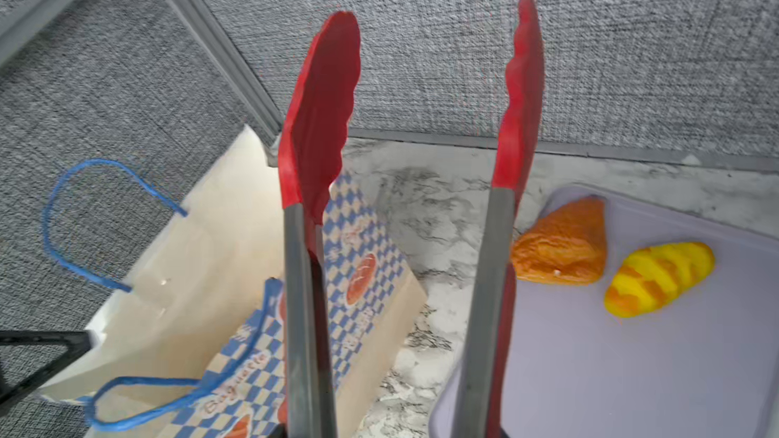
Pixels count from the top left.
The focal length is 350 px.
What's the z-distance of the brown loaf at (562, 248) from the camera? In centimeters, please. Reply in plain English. Close to 42.9 cm.
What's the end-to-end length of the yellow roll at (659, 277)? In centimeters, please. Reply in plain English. 11.7 cm end to end.
